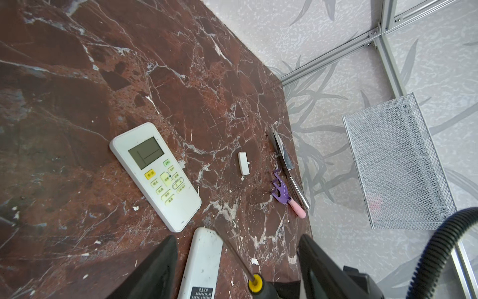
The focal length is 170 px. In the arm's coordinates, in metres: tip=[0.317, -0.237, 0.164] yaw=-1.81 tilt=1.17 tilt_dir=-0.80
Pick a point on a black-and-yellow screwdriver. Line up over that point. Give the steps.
Black-and-yellow screwdriver: pixel (261, 289)
Going straight down, the gripper lands at: (123, 239)
Error right in the image ≈ 0.086 m
Error up in the image ≈ -0.040 m
Image right, in the arm's axes = (cos(yaw), sin(yaw)) = (cos(-1.81), sin(-1.81)) = (-0.237, -0.972)
Image up, in the arm's axes = (-sin(yaw), cos(yaw)) = (0.972, -0.237)
Move = error right × image right + error up × image up = 0.086 × (-0.237, -0.972) + (-0.040) × (0.972, -0.237) = (-0.059, -0.074) m
Target = tip + move = (0.317, -0.237) + (-0.059, -0.074) = (0.258, -0.311) m
Length of the move = √((-0.059)² + (-0.074)²) = 0.095 m
Already lined up (within 0.02 m)? 0.095 ≥ 0.02, so no
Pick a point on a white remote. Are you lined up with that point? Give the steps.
White remote: pixel (140, 148)
Going straight down, the gripper lands at: (123, 239)
Error right in the image ≈ -0.012 m (as if seen from straight overhead; perspective puts the point's pixel right of the landing spot)
Error up in the image ≈ 0.091 m
Image right, in the arm's axes = (cos(yaw), sin(yaw)) = (cos(-1.81), sin(-1.81)) = (-0.237, -0.972)
Image up, in the arm's axes = (-sin(yaw), cos(yaw)) = (0.972, -0.237)
Move = error right × image right + error up × image up = -0.012 × (-0.237, -0.972) + 0.091 × (0.972, -0.237) = (0.091, -0.010) m
Target = tip + move = (0.317, -0.237) + (0.091, -0.010) = (0.408, -0.247) m
Length of the move = √(0.091² + (-0.010)²) = 0.092 m
Lined up (within 0.02 m)? 0.092 ≥ 0.02, so no
